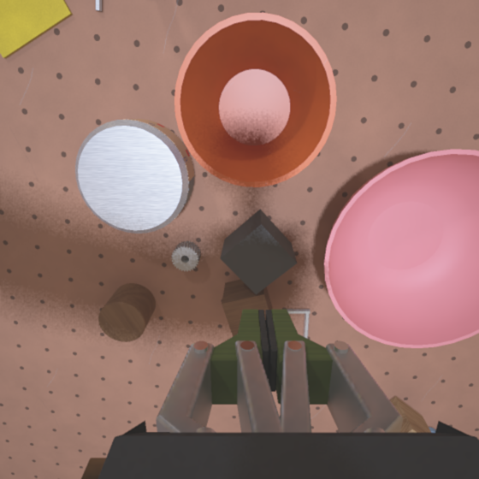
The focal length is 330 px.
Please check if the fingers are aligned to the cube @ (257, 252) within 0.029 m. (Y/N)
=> Y
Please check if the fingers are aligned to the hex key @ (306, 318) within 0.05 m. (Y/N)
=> N
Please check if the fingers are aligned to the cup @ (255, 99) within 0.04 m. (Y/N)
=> N
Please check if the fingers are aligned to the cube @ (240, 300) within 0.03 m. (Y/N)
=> N
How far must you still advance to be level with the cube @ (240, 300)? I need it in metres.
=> 0.125 m.
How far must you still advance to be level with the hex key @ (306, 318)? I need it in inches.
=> The hex key @ (306, 318): 6.1 in.
